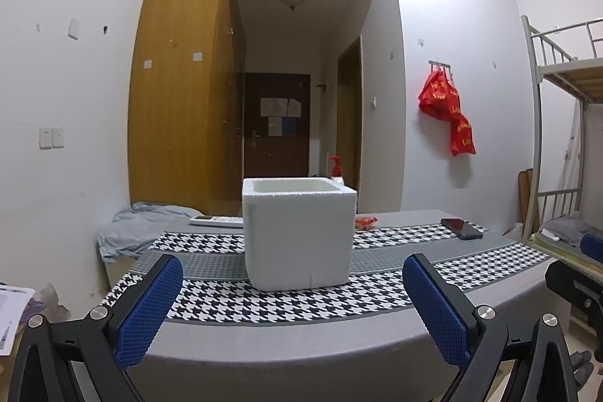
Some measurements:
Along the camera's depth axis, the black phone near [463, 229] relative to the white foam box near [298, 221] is farther.
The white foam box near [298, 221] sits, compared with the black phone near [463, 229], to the left in the photo.
